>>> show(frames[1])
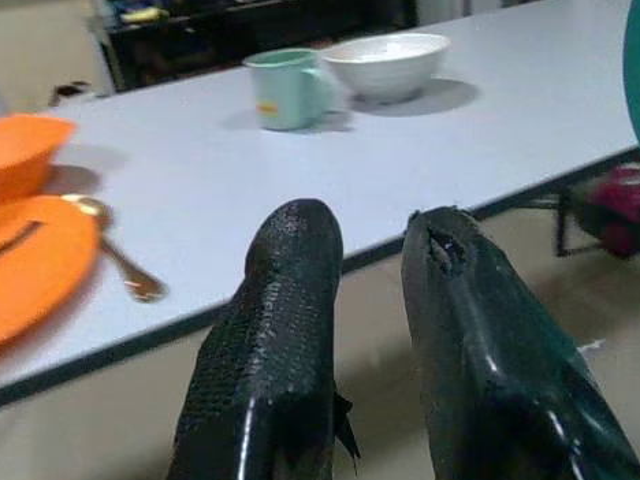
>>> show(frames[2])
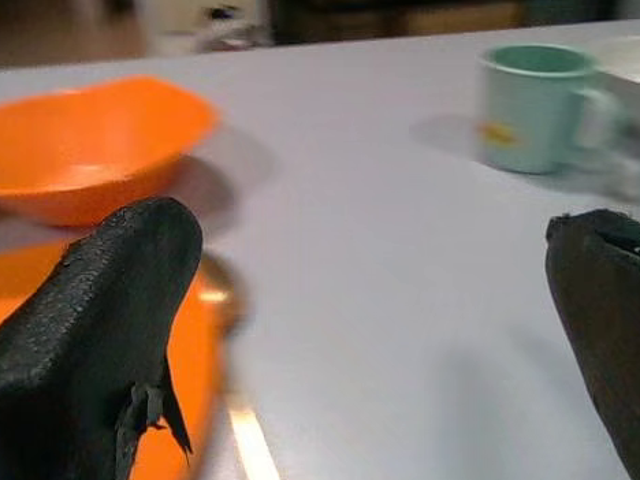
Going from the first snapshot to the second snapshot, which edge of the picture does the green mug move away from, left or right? left
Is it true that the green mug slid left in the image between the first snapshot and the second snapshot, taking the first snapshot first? no
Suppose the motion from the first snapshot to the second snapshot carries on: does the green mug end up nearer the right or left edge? right
